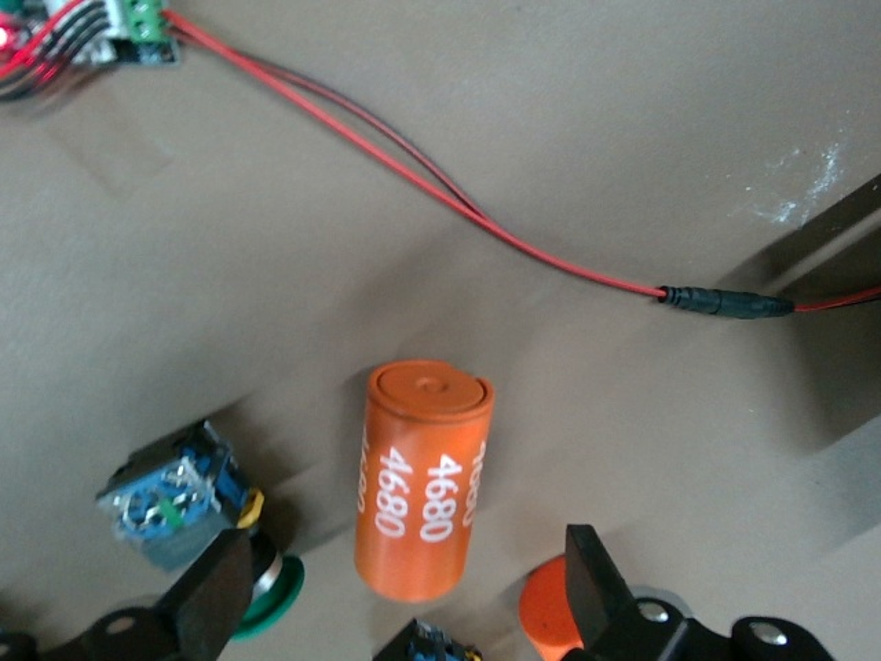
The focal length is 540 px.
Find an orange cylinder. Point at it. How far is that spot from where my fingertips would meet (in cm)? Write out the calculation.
Where the fingertips would meet: pixel (411, 538), depth ≈ 16.4 cm
Orange cylinder: pixel (421, 482), depth ≈ 17.6 cm
Forward = object depth - fingertip depth = 17.6 - 16.4 = 1.2 cm
Right of the fingertips ≈ 0.3 cm
Down from the fingertips ≈ -1.4 cm
Straight-line distance = √(forward² + right² + down²) = √(1.2² + 0.3² + (-1.4)²) = 1.9 cm
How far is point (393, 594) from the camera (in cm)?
19.3
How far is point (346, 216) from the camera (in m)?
0.19
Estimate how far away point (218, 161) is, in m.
0.17
